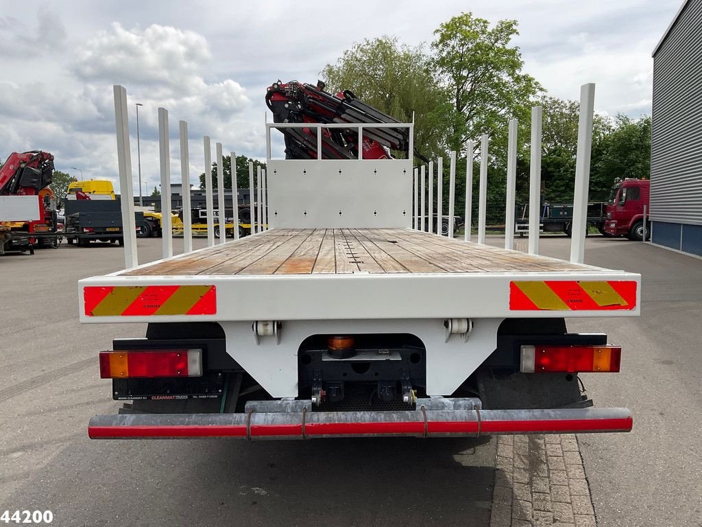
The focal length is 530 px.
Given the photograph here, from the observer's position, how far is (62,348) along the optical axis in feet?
19.8

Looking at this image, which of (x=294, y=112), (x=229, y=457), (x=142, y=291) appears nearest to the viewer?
(x=142, y=291)

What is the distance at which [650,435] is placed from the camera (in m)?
3.66

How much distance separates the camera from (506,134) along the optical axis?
1133 inches

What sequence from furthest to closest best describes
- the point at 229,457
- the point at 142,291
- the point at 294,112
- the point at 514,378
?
the point at 294,112, the point at 229,457, the point at 514,378, the point at 142,291

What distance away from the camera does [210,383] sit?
8.51 feet

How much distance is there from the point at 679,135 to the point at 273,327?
62.0ft

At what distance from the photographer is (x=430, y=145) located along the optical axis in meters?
31.4

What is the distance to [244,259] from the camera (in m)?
3.11

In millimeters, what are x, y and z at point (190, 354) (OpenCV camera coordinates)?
(-745, 422, 2467)

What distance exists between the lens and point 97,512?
2.77 metres

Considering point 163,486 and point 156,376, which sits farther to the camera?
point 163,486

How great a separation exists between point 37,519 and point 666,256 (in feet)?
54.2

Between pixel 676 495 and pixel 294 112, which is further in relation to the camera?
pixel 294 112

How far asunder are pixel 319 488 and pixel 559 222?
26.4 meters

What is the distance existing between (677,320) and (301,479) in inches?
247

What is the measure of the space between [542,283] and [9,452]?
136 inches

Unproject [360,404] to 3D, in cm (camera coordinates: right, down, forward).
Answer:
(5, 71, 267)

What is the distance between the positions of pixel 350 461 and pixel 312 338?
1.25 metres

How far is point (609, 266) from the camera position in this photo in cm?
1287

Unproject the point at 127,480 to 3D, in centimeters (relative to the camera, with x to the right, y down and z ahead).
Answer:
(-131, 128, 312)

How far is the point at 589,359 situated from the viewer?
8.30 feet

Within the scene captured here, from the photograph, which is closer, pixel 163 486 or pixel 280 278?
pixel 280 278
